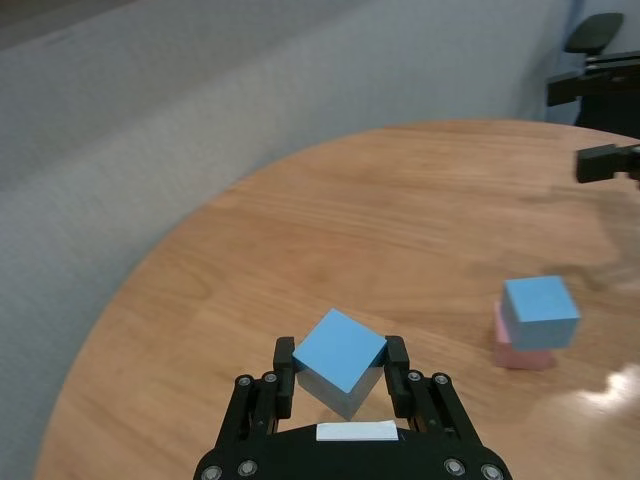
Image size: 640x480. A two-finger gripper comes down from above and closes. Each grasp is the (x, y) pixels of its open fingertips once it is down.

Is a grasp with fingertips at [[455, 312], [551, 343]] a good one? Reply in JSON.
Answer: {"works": false, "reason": "finger_hits_object"}

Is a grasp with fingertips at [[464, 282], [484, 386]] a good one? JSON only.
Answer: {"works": false, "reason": "slips"}

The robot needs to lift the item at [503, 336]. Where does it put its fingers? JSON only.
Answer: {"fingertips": [[477, 326], [583, 332]]}

